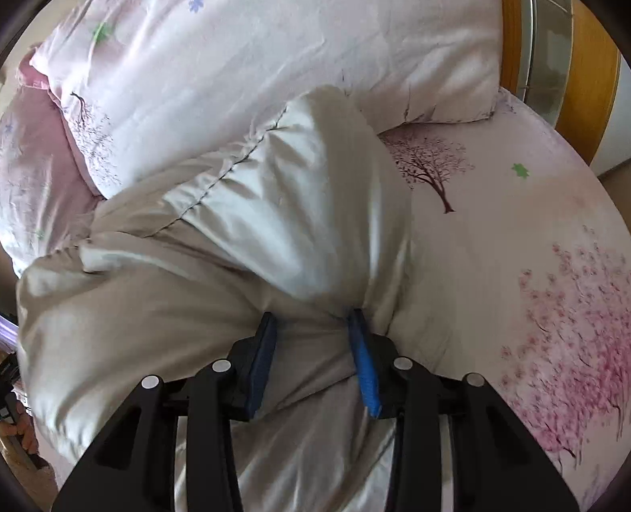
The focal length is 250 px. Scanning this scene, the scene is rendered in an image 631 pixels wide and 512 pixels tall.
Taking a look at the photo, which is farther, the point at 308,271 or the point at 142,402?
the point at 308,271

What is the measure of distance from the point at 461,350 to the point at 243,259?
0.144 m

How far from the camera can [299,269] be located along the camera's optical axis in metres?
0.114

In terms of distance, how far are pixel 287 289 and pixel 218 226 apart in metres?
0.049

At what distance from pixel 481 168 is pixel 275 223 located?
21.8cm

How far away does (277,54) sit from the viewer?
13.2 centimetres

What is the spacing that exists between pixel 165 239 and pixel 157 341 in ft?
0.200

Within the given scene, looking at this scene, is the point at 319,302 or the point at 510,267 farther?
the point at 510,267

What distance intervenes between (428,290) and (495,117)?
28.3cm

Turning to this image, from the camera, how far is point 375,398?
0.222 feet

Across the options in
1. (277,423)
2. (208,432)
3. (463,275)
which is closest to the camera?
(208,432)

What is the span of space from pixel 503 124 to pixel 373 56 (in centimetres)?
22.1

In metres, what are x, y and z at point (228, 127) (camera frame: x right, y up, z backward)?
(-0.072, 0.107, -0.176)

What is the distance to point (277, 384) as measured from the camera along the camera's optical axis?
10.8cm

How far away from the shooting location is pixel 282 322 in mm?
123

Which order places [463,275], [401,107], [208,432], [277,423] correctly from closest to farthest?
1. [208,432]
2. [277,423]
3. [463,275]
4. [401,107]

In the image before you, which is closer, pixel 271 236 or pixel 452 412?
pixel 452 412

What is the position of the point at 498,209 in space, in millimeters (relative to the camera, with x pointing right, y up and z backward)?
(161, 41, -171)

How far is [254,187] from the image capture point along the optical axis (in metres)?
0.114

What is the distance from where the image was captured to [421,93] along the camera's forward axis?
17.9cm

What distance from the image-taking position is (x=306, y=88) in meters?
0.159

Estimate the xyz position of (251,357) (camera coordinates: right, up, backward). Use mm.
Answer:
(-23, -37, -83)

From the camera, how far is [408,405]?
0.192 feet
